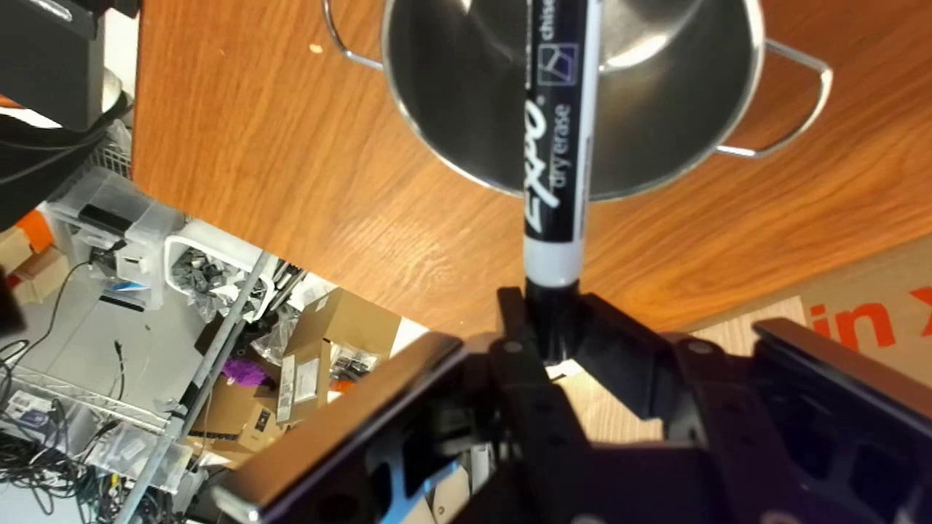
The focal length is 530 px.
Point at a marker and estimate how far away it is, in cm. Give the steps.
Position in the image: (558, 146)
Edges: (523, 180), (590, 182)
Size in the image = sqrt((590 - 523)^2 + (182 - 180)^2) = 67 px
Physical size: about 1.7 cm
Distance = focal length * physical size / size in the image = 530 * 1.7 / 67 = 13.4 cm
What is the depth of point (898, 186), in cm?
23.4
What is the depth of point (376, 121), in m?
0.273
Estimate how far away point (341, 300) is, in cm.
178.7
